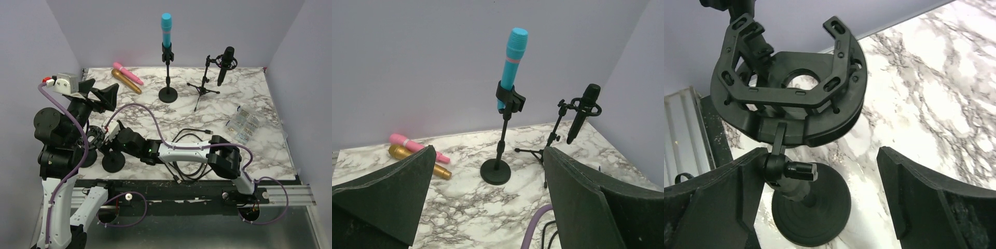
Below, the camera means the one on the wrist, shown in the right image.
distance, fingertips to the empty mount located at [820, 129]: 0.028 metres
